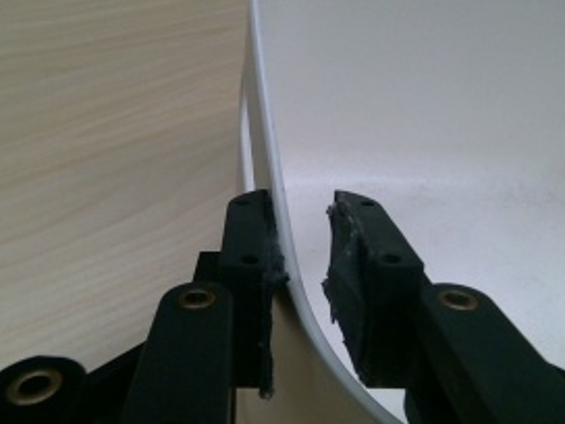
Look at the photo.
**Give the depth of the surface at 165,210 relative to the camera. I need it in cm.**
25.3

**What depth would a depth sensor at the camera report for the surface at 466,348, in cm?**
6.4

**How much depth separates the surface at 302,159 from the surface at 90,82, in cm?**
4.9

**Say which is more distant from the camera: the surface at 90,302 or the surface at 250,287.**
surface at 90,302

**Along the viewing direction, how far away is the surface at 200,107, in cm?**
30.3

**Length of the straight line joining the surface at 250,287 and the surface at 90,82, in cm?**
27.6

